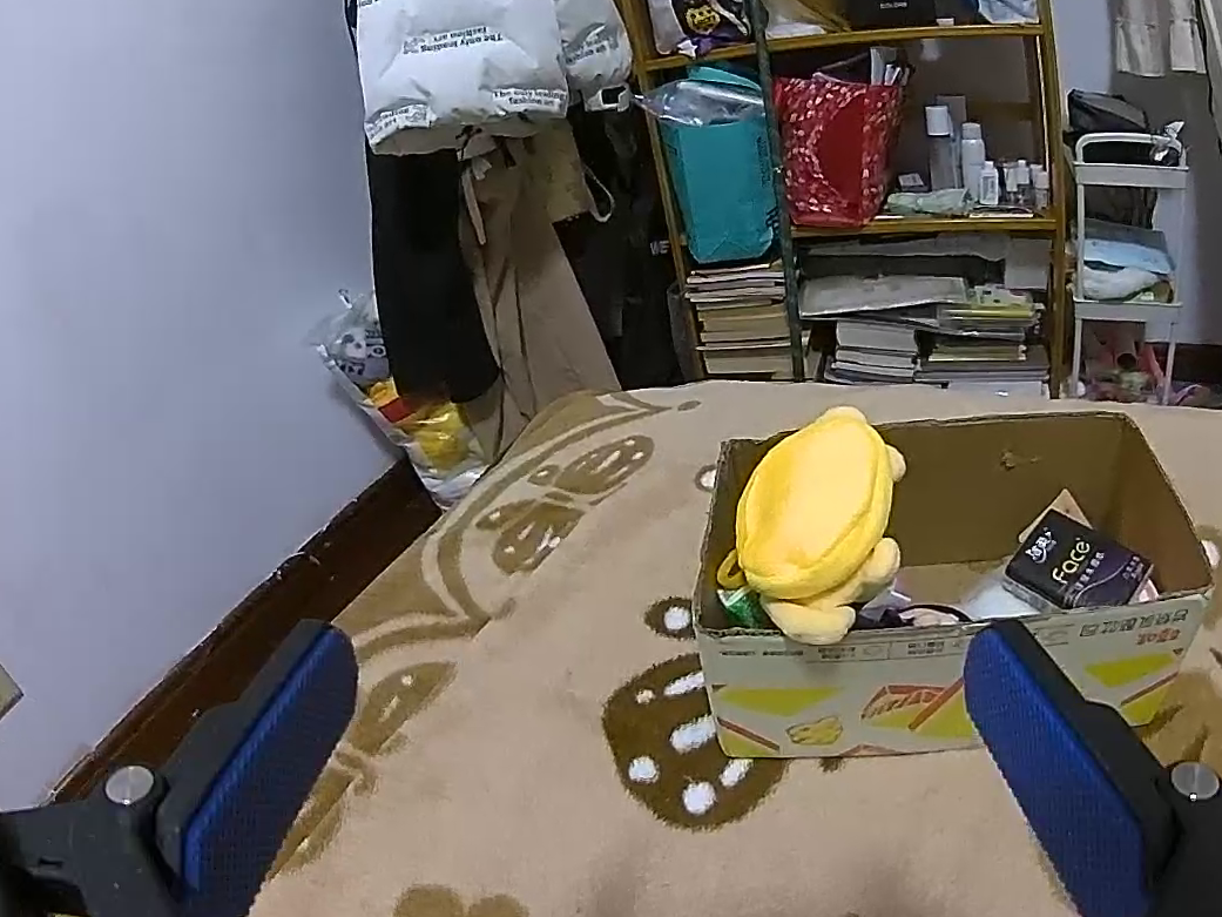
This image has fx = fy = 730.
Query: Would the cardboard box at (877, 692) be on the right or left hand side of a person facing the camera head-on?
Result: left
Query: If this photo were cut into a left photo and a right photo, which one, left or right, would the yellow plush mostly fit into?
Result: right
